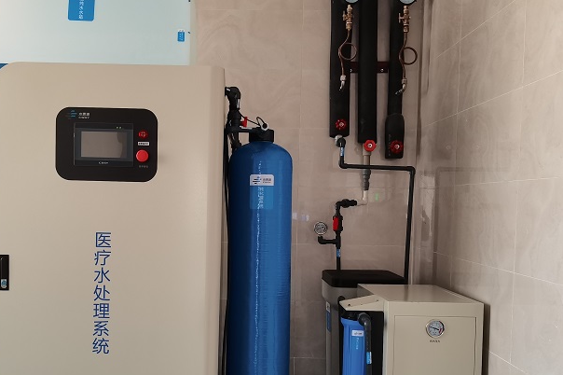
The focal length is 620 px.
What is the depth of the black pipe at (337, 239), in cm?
306.5
